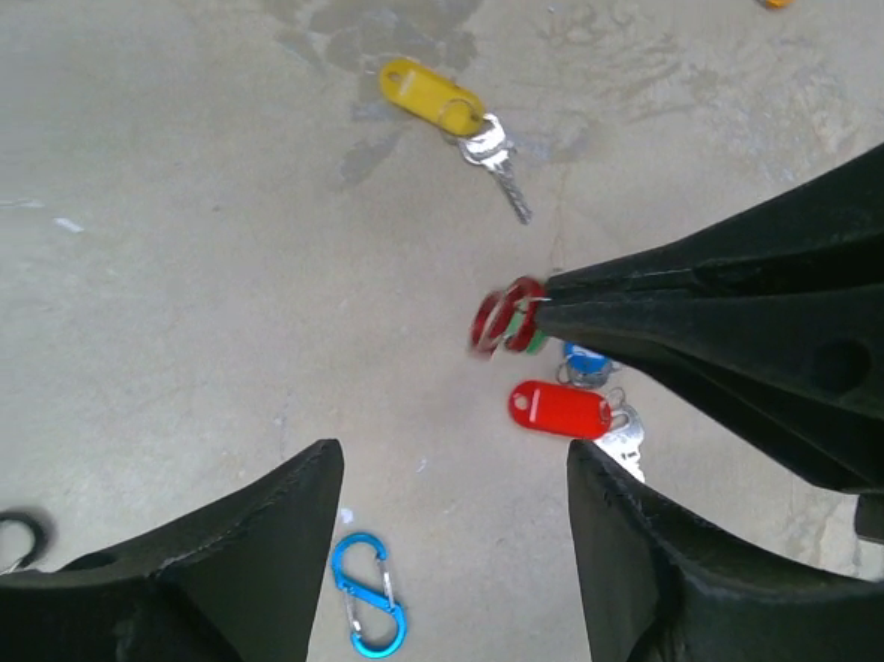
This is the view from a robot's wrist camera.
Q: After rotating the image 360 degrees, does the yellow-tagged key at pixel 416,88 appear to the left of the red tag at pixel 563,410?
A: yes
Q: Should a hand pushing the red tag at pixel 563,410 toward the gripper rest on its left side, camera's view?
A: no
